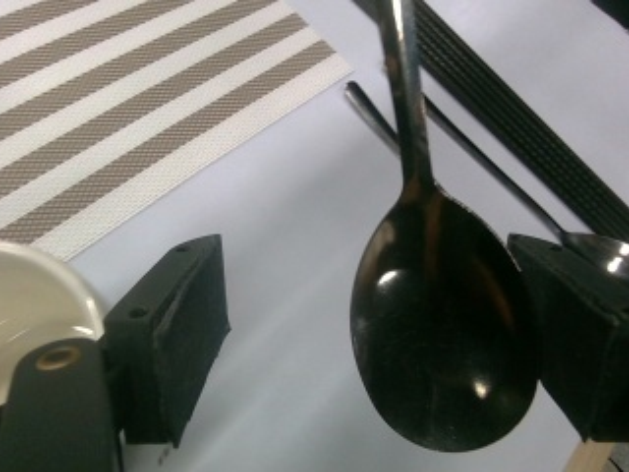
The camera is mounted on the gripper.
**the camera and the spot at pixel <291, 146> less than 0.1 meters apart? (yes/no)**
no

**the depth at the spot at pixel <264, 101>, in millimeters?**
Roughly 212 millimeters from the viewpoint.

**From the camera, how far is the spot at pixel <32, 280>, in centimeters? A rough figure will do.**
The camera is 11 centimeters from the spot at pixel <32, 280>.

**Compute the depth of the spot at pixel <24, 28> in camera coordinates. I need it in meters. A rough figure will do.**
Estimated at 0.20 meters.

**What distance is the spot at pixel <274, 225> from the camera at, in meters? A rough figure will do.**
The camera is 0.19 meters from the spot at pixel <274, 225>.

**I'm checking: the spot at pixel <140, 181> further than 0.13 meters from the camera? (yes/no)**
yes

